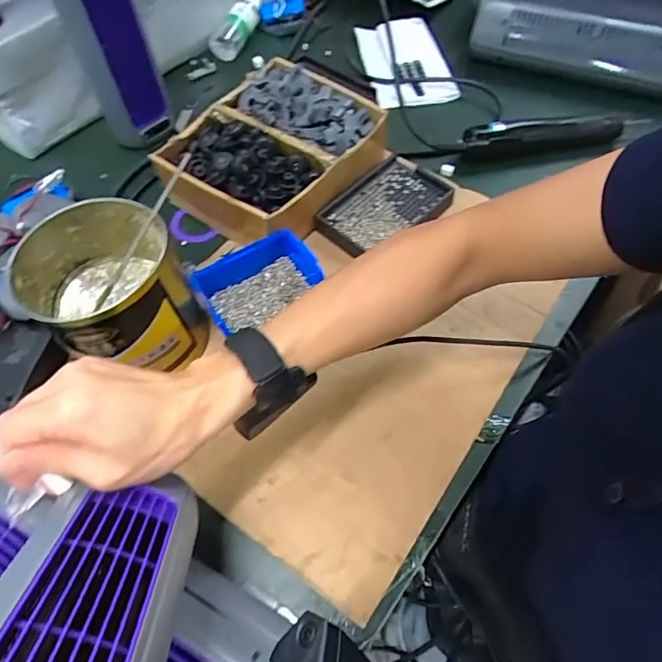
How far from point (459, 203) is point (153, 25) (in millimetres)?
519

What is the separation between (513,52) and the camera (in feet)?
2.378

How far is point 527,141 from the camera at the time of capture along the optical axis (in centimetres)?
60.4

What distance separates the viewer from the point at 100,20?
1.662 feet

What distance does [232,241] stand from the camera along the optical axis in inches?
21.35

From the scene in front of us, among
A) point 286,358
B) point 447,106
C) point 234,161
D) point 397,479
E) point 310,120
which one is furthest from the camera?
point 447,106

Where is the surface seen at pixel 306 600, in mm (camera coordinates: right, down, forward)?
(-18, 201, 367)

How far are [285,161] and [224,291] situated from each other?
0.154 metres

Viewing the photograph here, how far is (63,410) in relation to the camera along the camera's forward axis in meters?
0.255

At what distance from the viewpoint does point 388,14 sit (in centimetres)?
78.7

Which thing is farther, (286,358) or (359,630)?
(359,630)

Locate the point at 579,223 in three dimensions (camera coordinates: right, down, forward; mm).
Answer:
(154, -66, 306)

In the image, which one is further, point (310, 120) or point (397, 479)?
point (310, 120)

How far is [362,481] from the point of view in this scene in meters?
0.408

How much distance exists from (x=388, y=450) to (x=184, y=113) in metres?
0.518

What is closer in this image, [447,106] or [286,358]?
[286,358]

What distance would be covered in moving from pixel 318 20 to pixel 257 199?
0.514 meters

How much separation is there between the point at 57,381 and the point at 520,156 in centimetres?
57.0

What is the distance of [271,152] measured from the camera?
0.519 m

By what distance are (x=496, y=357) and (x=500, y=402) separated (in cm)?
4.5

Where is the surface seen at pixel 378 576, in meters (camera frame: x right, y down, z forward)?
(0.035, 0.184, 0.370)

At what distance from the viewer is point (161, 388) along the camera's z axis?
0.289 m

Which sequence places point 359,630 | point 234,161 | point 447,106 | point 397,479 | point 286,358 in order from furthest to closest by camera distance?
point 447,106 → point 234,161 → point 397,479 → point 359,630 → point 286,358
